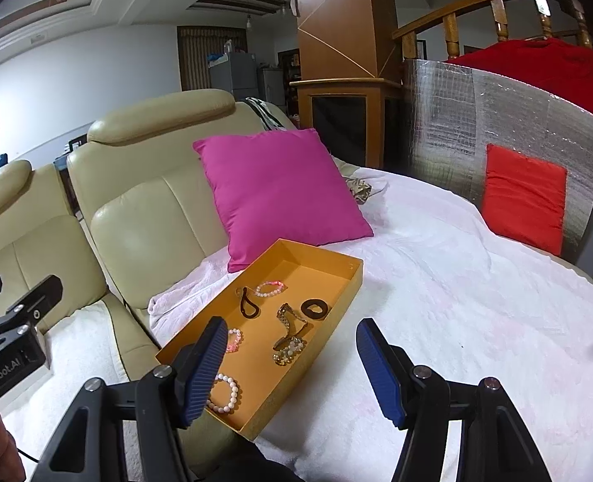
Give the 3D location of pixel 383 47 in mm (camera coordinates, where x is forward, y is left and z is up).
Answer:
(806, -373, 829)

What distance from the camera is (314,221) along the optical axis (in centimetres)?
61.9

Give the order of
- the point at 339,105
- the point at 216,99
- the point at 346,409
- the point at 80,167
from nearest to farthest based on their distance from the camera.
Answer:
1. the point at 346,409
2. the point at 80,167
3. the point at 216,99
4. the point at 339,105

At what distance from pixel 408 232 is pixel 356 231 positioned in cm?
17.8

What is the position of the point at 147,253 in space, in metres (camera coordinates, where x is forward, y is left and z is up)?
(0.537, 0.358, -0.027)

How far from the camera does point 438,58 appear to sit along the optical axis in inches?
112.59

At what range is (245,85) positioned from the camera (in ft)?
12.70

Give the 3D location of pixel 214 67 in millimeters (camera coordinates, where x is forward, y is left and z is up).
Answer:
(3677, 1445, 3167)

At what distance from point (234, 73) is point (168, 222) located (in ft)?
13.80

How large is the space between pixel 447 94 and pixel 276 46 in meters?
5.32

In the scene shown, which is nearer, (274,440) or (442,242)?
(274,440)

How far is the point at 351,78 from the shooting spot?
2.843 feet

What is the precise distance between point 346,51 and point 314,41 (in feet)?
0.56

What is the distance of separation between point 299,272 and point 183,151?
505 mm

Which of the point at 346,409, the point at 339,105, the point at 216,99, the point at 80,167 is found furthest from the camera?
the point at 339,105

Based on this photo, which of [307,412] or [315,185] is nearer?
[307,412]

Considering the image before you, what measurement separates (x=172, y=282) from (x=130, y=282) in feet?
0.36

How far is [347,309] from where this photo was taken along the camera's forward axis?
0.46 metres

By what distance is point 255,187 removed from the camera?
1.907 feet

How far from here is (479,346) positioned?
0.35 meters

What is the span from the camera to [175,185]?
0.60 metres

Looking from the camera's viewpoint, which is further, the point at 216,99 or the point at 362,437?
the point at 216,99

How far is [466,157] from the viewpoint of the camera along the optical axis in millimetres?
931
